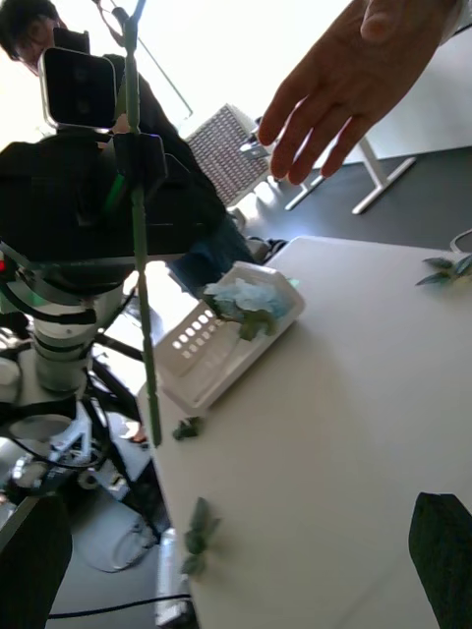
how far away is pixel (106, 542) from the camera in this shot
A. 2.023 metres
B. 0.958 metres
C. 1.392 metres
A
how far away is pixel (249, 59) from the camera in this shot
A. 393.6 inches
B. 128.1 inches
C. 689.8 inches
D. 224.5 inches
B
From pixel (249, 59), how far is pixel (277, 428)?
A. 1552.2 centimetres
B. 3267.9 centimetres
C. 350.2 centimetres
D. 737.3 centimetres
C
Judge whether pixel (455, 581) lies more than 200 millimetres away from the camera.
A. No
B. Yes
A
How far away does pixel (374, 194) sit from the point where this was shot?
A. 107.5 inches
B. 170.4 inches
A
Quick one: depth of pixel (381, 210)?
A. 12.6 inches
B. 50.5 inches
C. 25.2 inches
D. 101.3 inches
D
